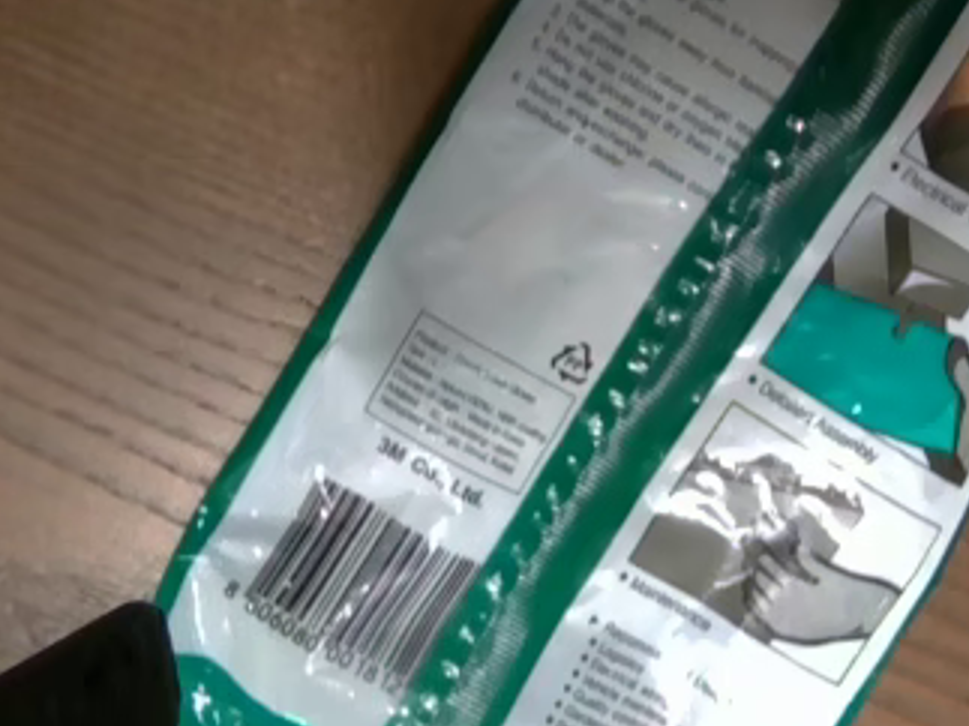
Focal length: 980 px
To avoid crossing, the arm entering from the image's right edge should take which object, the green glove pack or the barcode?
The green glove pack.
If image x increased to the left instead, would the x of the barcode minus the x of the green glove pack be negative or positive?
Positive.
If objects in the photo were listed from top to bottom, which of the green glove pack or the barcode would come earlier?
The green glove pack.
